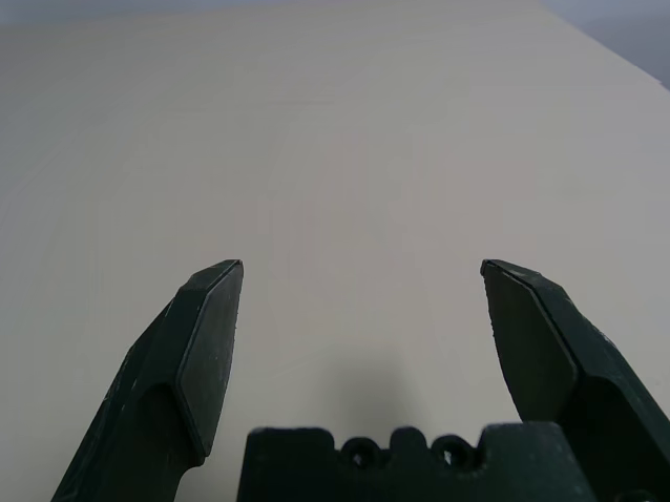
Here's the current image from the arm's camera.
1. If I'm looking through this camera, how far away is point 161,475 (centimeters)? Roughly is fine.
7 cm or so.
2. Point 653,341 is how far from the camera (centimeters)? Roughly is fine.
Point 653,341 sits about 18 cm away.
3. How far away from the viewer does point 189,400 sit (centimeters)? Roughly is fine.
Roughly 8 cm.
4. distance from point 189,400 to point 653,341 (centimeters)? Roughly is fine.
Around 19 cm.
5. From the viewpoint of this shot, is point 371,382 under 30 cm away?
Yes
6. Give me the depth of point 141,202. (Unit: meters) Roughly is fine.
Roughly 0.31 m from the viewpoint.
